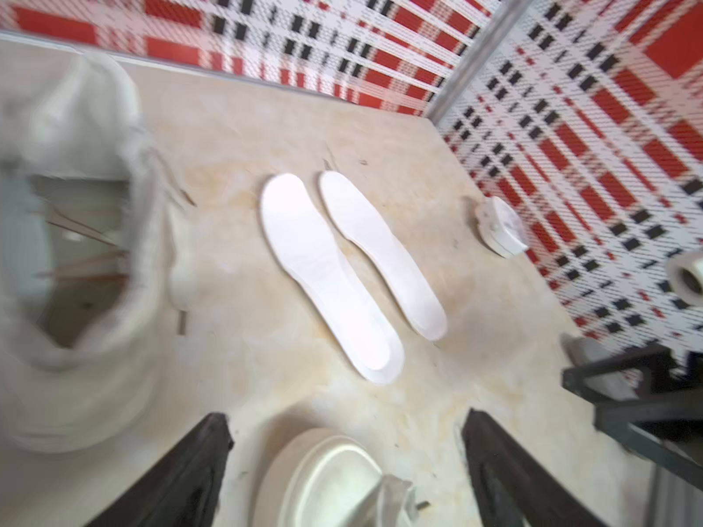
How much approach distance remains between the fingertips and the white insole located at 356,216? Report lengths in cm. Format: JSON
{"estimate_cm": 30.6}
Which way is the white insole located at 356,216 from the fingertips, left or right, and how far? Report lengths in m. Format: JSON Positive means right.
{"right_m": 0.016}
